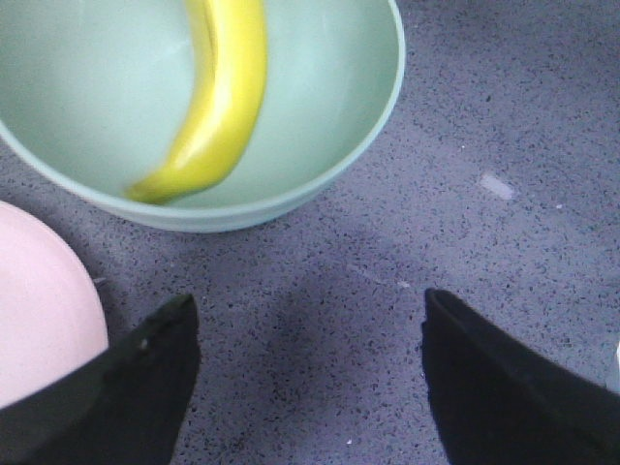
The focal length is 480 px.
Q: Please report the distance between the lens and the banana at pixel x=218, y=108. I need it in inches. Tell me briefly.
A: The estimated depth of the banana at pixel x=218, y=108 from the camera is 9.8 in.
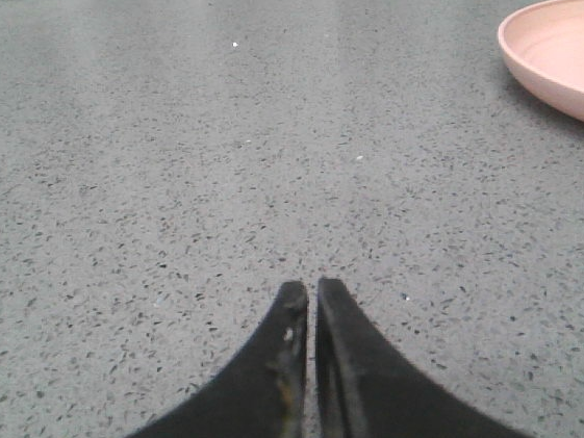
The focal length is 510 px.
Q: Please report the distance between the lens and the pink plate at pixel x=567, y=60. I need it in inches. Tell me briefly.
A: The estimated depth of the pink plate at pixel x=567, y=60 from the camera is 12.6 in.
